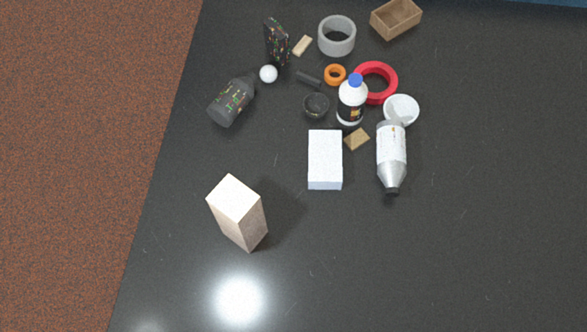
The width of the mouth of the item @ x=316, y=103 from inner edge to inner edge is 2.3 inches.
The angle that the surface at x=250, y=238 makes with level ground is 90°.
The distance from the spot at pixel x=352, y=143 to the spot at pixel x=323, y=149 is 3.3 inches.
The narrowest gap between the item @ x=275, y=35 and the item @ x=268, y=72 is 1.1 inches.
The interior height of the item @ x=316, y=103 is 0.9 inches.
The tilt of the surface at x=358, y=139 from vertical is 90°.
